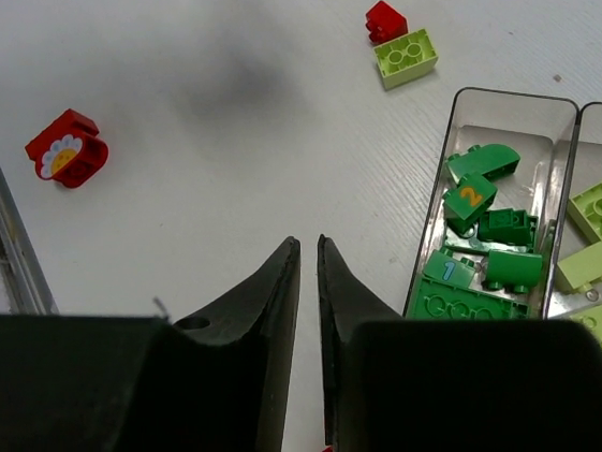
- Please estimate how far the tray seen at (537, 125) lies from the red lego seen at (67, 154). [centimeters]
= 42.4
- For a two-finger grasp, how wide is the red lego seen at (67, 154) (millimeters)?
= 73
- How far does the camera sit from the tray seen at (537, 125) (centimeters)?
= 30.9
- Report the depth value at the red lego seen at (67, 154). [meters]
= 0.410
